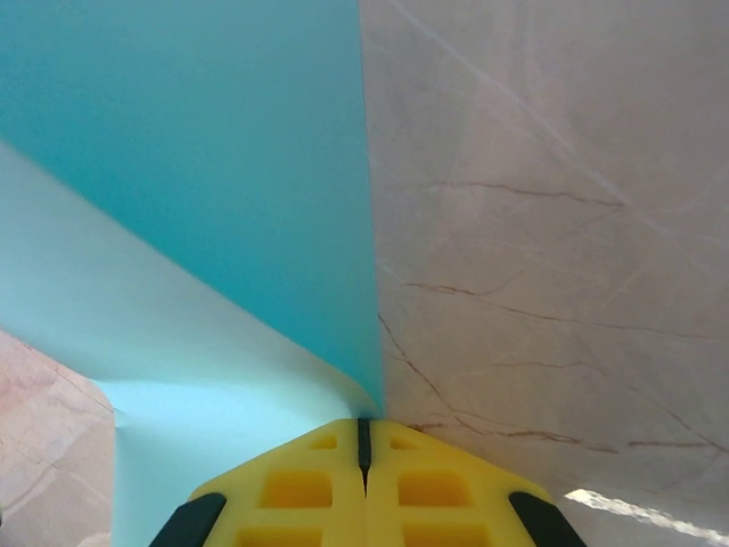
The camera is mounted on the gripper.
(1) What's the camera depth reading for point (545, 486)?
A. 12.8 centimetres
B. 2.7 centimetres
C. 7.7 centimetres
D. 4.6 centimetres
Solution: C
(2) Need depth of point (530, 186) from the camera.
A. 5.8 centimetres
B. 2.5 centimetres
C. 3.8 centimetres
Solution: A
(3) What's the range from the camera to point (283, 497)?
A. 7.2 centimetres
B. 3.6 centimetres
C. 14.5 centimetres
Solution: A
